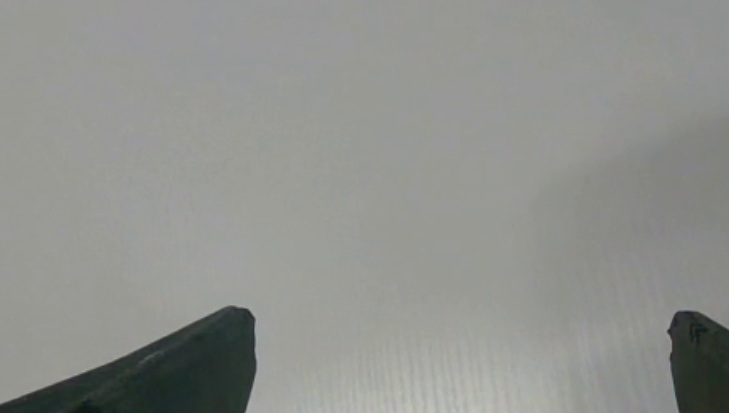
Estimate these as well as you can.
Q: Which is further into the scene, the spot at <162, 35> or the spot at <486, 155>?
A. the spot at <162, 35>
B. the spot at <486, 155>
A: A
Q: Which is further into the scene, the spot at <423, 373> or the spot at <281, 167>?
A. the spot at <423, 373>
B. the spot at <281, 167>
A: B
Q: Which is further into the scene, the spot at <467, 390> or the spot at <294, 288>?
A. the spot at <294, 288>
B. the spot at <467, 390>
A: A
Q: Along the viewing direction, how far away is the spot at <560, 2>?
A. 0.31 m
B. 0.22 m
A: A
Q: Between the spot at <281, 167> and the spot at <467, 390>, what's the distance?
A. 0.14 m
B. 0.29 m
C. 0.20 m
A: A
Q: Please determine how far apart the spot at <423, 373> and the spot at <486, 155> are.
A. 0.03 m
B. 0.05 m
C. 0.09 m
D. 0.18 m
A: C
